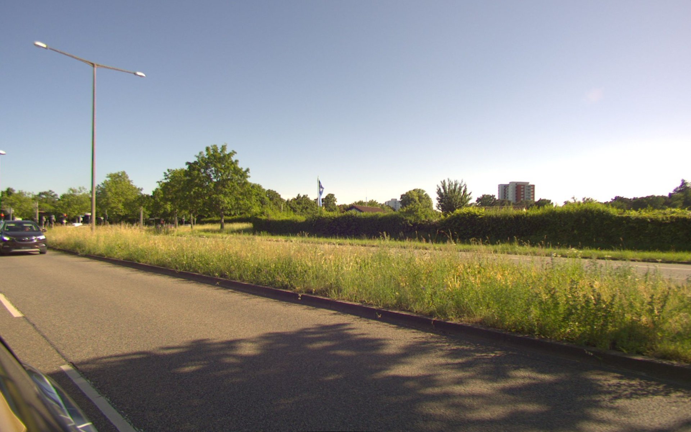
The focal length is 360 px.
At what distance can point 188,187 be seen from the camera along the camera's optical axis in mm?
49942

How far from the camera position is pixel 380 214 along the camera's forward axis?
33879 millimetres

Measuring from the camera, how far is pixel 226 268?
9.50 meters

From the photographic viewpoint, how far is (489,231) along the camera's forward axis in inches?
1050

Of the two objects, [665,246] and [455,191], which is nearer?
[665,246]

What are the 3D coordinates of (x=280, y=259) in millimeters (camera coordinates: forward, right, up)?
(9321, -1543, -1128)

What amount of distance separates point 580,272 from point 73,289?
10.4 metres

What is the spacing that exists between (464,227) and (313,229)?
16894mm

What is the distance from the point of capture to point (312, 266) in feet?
28.6

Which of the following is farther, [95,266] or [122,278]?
[95,266]

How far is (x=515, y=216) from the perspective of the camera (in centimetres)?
2571

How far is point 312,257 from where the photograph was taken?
8129 millimetres

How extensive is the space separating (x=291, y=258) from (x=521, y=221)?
21818 millimetres

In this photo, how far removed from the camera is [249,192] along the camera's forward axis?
53.9 m

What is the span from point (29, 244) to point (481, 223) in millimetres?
27693

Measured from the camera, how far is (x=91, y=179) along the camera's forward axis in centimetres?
2378

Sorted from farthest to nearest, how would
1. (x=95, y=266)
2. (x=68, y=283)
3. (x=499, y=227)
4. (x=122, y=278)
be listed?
(x=499, y=227)
(x=95, y=266)
(x=122, y=278)
(x=68, y=283)

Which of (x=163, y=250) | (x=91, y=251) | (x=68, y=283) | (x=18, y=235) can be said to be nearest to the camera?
(x=68, y=283)

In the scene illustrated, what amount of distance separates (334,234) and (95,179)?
20862 millimetres

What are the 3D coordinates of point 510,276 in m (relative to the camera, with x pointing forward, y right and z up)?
(6.53, 3.10, -1.10)

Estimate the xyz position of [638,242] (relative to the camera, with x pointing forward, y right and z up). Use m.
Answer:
(21.23, 17.66, -1.62)

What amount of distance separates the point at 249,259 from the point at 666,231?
2362cm

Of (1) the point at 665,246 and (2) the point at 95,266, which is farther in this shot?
(1) the point at 665,246
